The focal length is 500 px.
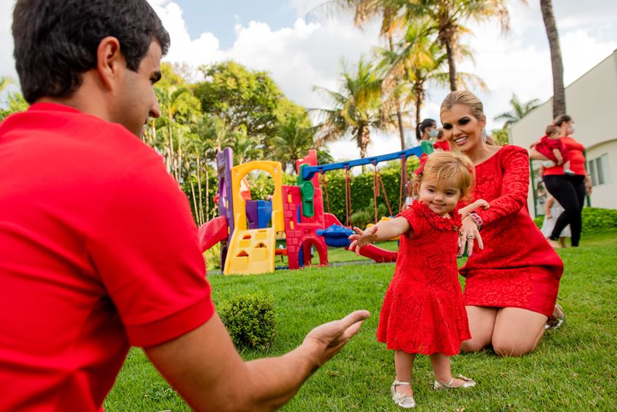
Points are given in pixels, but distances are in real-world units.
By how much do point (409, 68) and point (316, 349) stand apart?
20719 mm

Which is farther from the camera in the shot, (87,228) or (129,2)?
(129,2)

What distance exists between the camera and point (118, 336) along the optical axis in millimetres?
964

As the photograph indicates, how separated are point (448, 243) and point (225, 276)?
5.48m

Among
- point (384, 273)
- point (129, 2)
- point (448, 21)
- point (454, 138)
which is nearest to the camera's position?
point (129, 2)

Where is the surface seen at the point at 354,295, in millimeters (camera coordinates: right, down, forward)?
(483, 947, 5281)

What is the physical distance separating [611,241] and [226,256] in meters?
7.95

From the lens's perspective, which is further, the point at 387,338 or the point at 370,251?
the point at 370,251

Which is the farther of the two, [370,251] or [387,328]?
[370,251]

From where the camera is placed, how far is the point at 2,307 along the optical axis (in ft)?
2.70

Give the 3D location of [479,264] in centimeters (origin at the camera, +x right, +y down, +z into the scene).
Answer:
(138, 47, 404)

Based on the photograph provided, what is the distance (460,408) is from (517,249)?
1.69 m

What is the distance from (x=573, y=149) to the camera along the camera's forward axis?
835 centimetres

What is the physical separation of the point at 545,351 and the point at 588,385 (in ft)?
2.43

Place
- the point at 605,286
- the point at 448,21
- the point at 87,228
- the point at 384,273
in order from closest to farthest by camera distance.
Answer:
1. the point at 87,228
2. the point at 605,286
3. the point at 384,273
4. the point at 448,21

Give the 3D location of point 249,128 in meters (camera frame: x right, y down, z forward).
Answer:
(-4.68, -6.18, 39.69)

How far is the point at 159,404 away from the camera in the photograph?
9.71 feet

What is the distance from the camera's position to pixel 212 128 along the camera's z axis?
3094 cm

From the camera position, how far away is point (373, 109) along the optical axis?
30.2 metres

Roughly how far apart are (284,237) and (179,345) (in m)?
19.9

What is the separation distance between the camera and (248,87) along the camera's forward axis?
38094mm

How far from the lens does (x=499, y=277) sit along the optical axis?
393 centimetres

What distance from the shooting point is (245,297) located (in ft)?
13.0
